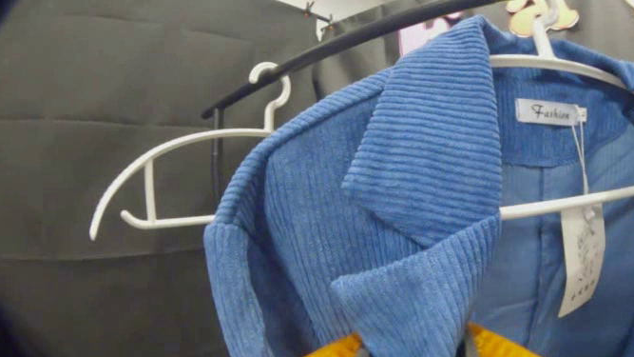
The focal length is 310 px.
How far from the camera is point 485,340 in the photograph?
0.089 meters

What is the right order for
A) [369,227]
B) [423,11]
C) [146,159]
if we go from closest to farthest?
[369,227] → [423,11] → [146,159]

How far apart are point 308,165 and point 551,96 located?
0.160 meters

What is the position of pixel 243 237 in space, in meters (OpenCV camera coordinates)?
(-0.037, 0.032, 0.146)

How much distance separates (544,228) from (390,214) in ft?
0.363

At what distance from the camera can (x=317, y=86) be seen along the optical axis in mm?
1220

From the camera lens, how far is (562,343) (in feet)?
0.434

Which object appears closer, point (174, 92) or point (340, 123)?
point (340, 123)

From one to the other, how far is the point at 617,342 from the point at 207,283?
100.0 cm

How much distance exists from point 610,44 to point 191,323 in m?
1.583

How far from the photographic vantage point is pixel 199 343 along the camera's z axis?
2.639ft

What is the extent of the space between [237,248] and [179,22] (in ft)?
3.786

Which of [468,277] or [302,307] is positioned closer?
[468,277]

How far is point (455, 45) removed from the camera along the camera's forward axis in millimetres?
124

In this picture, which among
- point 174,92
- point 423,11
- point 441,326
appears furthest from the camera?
point 174,92

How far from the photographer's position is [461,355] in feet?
0.284

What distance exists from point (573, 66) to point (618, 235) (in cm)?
14.4

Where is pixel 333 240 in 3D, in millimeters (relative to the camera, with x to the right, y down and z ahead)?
(6, 32, 136)

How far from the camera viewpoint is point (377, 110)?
0.430 feet

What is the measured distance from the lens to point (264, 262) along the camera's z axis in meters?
0.152

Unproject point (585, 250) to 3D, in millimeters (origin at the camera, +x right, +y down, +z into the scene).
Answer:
(169, 58, 134)

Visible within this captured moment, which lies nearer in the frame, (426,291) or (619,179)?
(426,291)

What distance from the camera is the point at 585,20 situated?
0.517m
